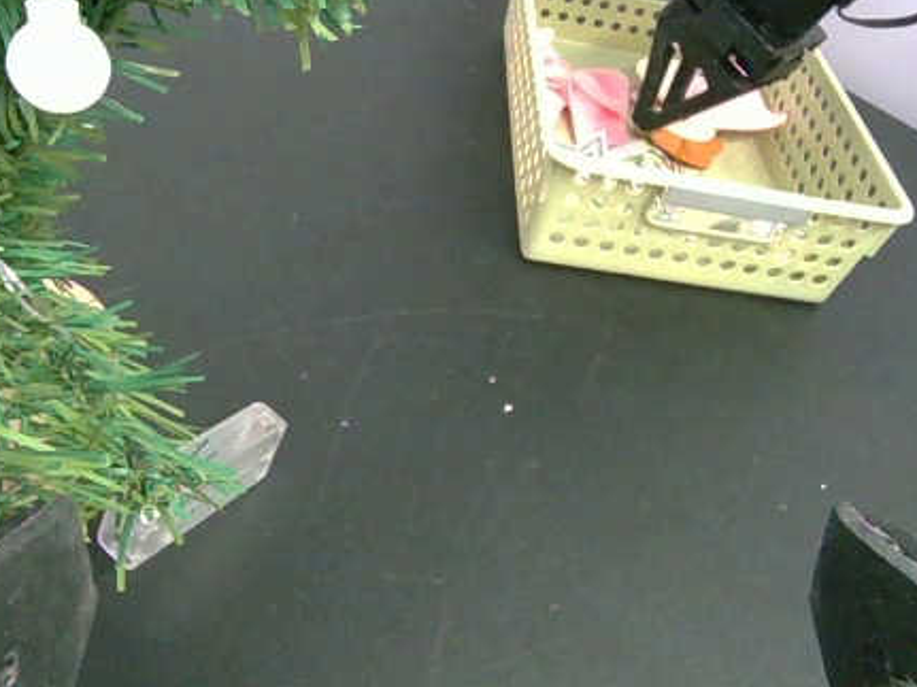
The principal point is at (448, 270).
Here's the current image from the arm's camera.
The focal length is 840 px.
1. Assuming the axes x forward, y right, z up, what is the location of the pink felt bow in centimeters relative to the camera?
[60.4, 10.7, 12.8]
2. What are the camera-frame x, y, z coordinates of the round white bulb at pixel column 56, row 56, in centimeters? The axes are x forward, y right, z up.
[13.3, -6.3, 3.5]
